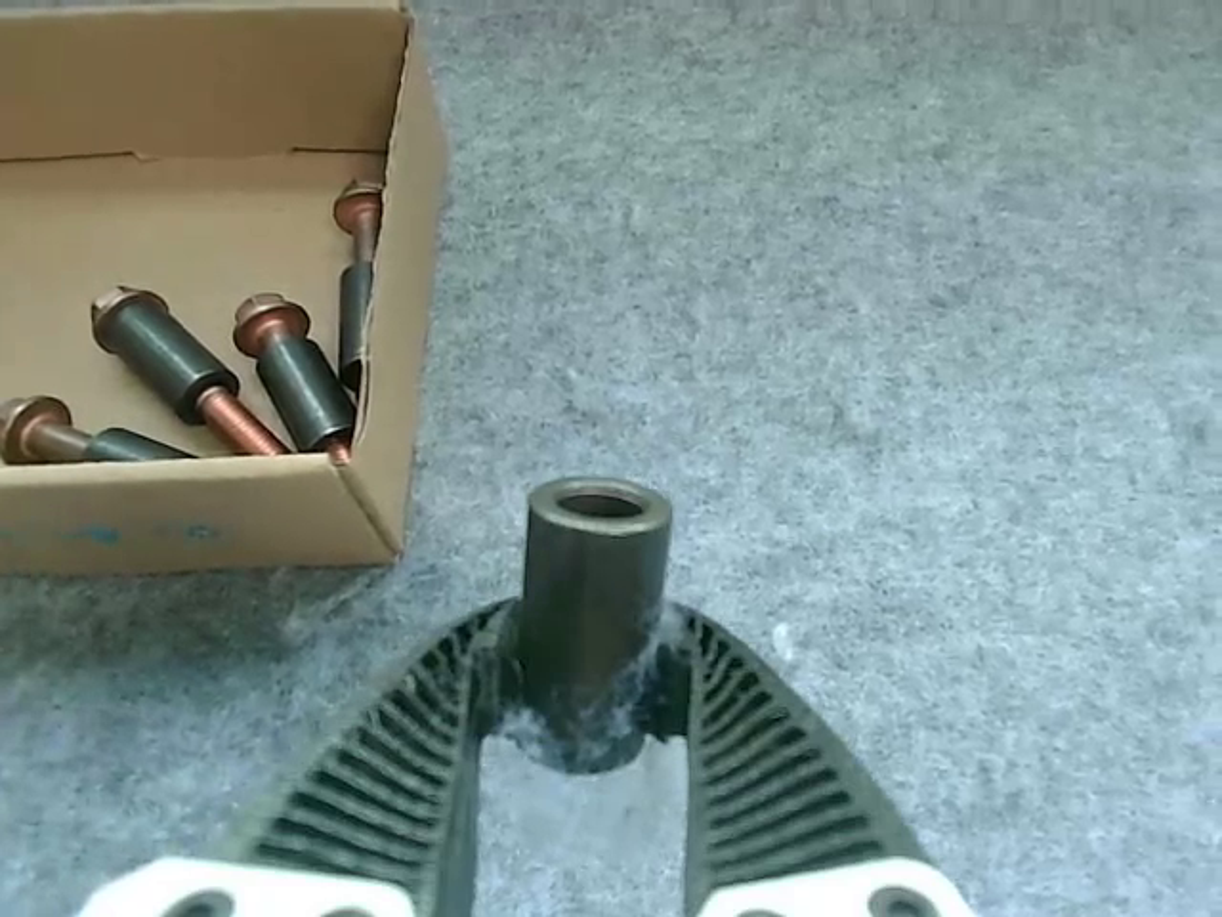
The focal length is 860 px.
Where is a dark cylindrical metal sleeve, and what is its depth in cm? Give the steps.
Position in the image: (312, 402)
Opposite edges: (277, 407), (334, 376)
Size in the image = sqrt((334 - 277)**2 + (407 - 376)**2) = 65 px
Physical size ~ 1.6 cm
Depth = focal length * physical size / size in the image = 860 * 1.6 / 65 = 21.2 cm
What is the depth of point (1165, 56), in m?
0.307
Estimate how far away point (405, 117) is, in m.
0.231
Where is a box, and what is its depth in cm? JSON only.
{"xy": [184, 142], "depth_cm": 28.1}
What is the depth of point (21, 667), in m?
0.207
